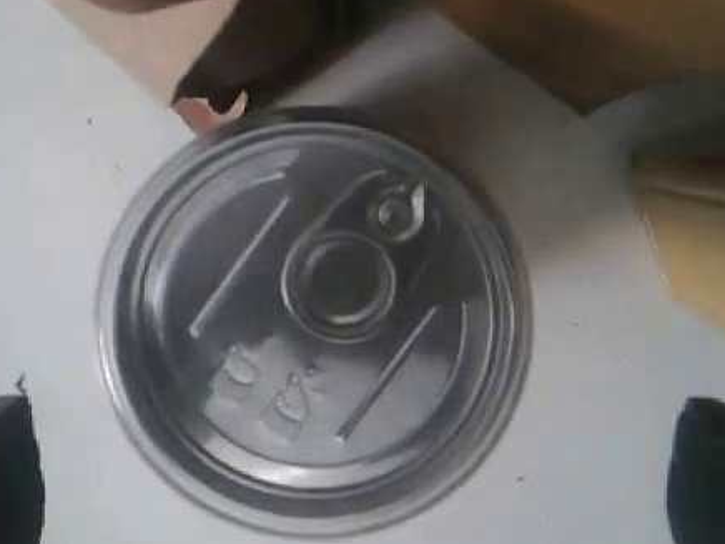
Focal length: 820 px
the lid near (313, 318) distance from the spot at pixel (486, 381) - 3 centimeters.
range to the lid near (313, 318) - 15 centimeters.
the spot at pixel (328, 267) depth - 15 centimeters.
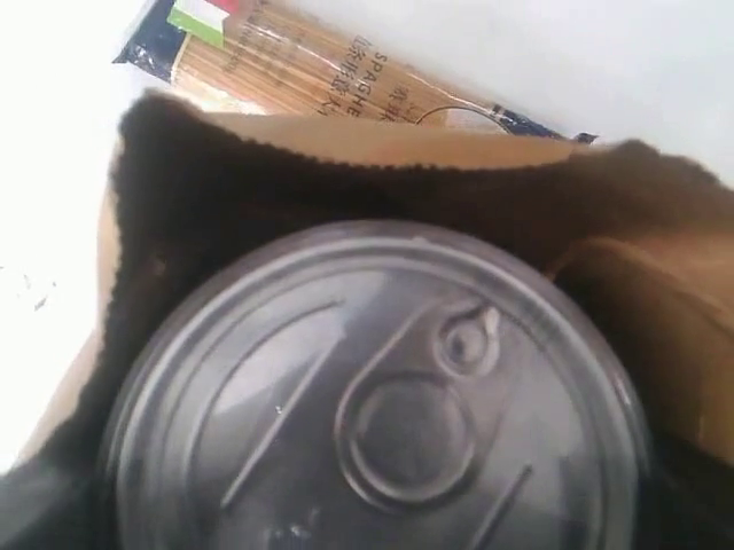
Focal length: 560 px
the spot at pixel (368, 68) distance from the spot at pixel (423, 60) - 5 centimeters.
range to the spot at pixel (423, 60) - 38 centimeters.
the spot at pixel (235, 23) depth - 34 centimeters.
